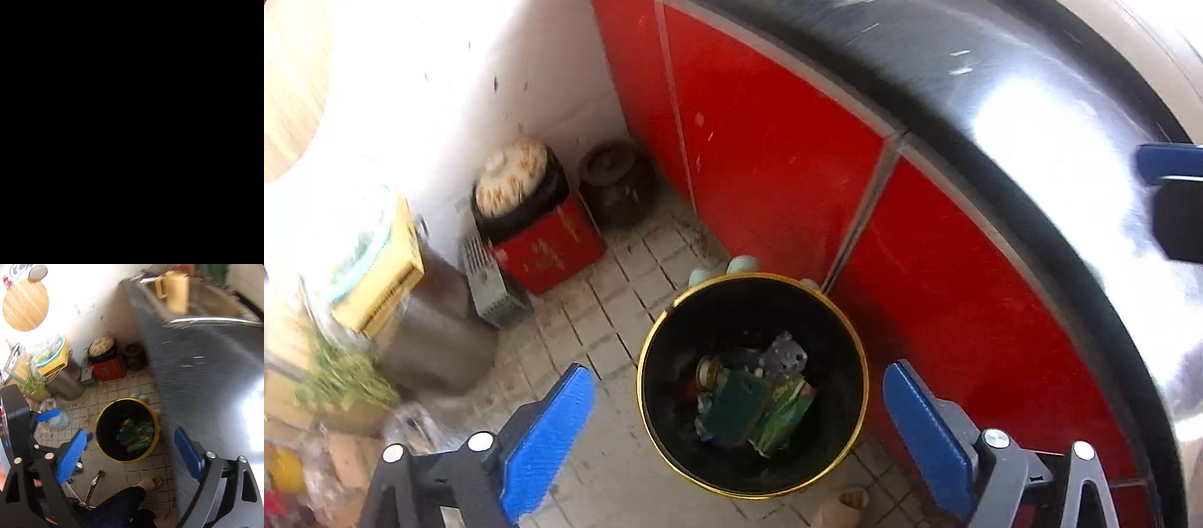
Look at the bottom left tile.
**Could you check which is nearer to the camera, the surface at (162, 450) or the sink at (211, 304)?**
sink at (211, 304)

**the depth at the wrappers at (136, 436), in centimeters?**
58.5

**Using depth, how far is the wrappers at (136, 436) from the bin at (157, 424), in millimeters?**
199

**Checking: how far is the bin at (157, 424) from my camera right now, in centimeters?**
42.7

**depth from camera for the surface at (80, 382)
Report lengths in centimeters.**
110.3

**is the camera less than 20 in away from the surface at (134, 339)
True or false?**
false

